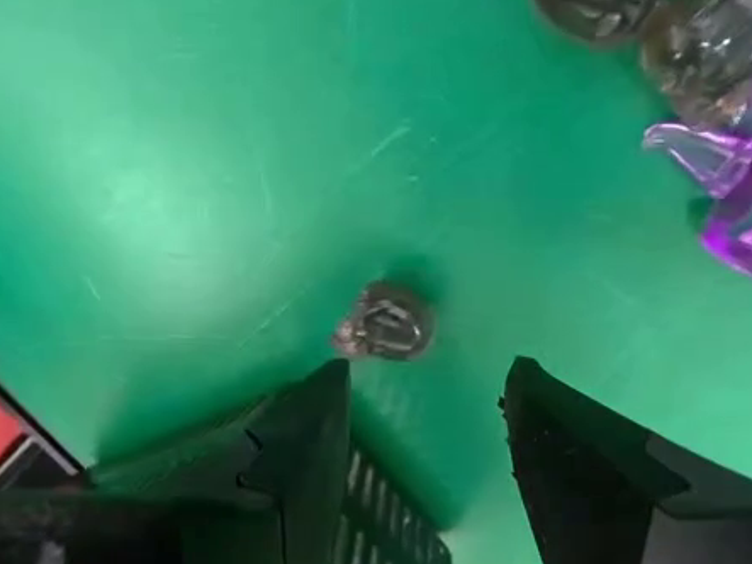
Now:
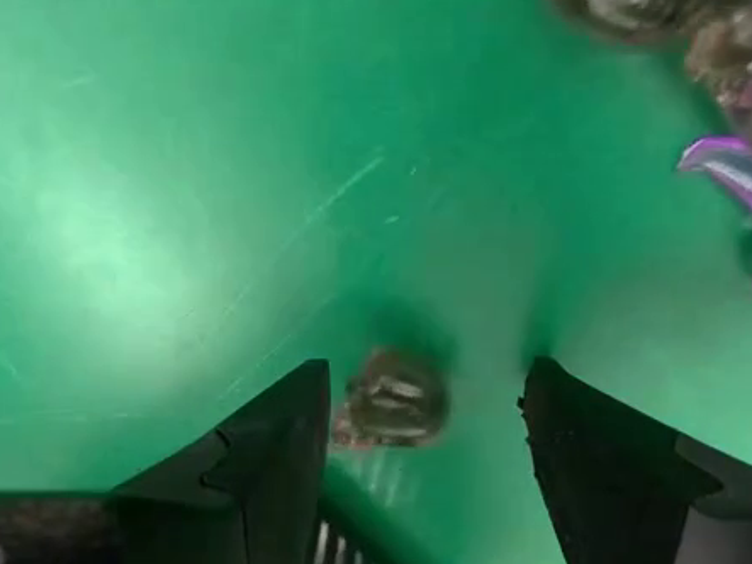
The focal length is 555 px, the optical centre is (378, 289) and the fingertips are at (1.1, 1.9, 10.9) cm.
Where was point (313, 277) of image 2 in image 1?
[344, 221]
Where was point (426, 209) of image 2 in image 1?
[440, 171]
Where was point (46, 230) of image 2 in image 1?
[135, 175]
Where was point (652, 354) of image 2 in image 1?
[614, 299]
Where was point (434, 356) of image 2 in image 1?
[433, 291]
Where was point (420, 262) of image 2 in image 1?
[430, 213]
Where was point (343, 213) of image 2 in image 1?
[374, 170]
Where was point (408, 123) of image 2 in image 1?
[429, 101]
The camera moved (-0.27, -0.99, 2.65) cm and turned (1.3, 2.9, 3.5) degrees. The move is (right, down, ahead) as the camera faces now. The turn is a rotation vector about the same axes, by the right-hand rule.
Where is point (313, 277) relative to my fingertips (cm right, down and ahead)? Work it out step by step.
Match in image 1: (344, 221)
Lens distortion: small
With the camera's turn undone = (344, 221) rotated by (-1.3, -2.9, -3.5) degrees = (312, 237)
Disparity in y = 237 - 277 = -40 px
Pixels from centre = 237 - 289 = -52 px
Depth = (focal length * move down - pixels from centre * move ahead) / disparity = (555 * (-0.99) - (-52) * 2.65) / (-40) = (-549.45 - (-137.8)) / (-40) = -411.65 / (-40) = 10.3 cm
Right of the camera = (x - centre x) * depth / focal length = (313 - 378) * 10.3 / 555 = -1.2 cm
Down from the camera = (y - centre y) * depth / focal length = (277 - 289) * 10.3 / 555 = -0.2 cm
From the fingertips = (right, down, depth) - fingertips = (-1.2, -0.2, 10.3) - (1.1, 1.9, 10.9) = (-2.3, -2.1, -0.6) cm
Would closing now pinch that exact spot? no
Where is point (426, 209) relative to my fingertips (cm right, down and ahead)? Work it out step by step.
Match in image 1: (440, 171)
Lens distortion: small
With the camera's turn undone = (440, 171) rotated by (-1.3, -2.9, -3.5) degrees = (405, 182)
Disparity in y = 182 - 209 = -27 px
Pixels from centre = 182 - 289 = -107 px
Depth = (focal length * move down - pixels from centre * move ahead) / disparity = (555 * (-0.99) - (-107) * 2.65) / (-27) = (-549.45 - (-283.55)) / (-27) = -265.9 / (-27) = 9.8 cm
Right of the camera = (x - centre x) * depth / focal length = (426 - 378) * 9.8 / 555 = 0.8 cm
Down from the camera = (y - centre y) * depth / focal length = (209 - 289) * 9.8 / 555 = -1.4 cm
From the fingertips = (right, down, depth) - fingertips = (0.8, -1.4, 9.8) - (1.1, 1.9, 10.9) = (-0.3, -3.3, -1.1) cm
Would closing now pinch that exact spot? no
